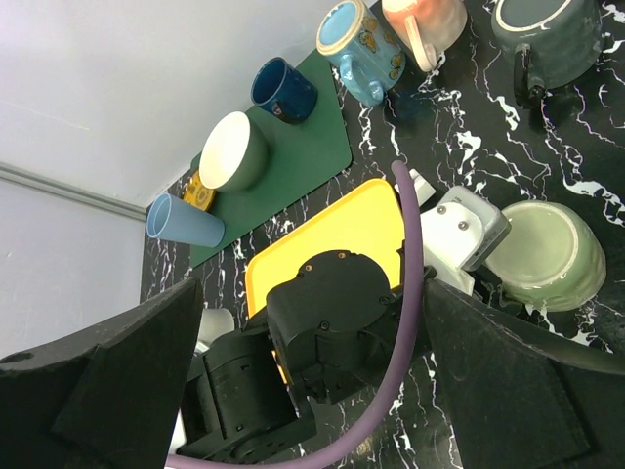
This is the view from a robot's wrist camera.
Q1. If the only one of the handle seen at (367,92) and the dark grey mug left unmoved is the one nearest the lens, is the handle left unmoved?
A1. No

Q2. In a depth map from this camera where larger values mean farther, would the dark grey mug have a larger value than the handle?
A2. No

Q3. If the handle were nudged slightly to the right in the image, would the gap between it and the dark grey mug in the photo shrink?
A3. Yes

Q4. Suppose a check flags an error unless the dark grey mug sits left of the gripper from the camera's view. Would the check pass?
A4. No

